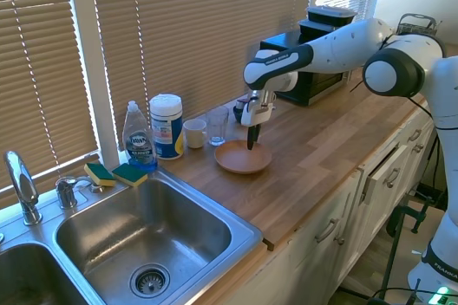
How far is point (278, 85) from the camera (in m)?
1.075
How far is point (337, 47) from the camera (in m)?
0.861
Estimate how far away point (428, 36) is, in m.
0.782
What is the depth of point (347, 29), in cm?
84.8
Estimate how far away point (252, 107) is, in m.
1.142
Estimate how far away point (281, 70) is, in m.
0.973
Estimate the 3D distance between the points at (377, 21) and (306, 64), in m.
0.188
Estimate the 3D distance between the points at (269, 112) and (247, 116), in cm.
17.5
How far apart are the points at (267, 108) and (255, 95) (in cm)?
11.5
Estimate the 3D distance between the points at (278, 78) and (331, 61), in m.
0.196
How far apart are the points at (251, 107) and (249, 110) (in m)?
0.013
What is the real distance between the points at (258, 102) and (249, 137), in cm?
12.9
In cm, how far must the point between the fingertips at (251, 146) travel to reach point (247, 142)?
3.3
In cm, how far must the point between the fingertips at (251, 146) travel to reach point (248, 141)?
3.6
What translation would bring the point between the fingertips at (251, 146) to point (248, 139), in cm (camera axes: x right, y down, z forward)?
-1.4, -2.5, -3.0
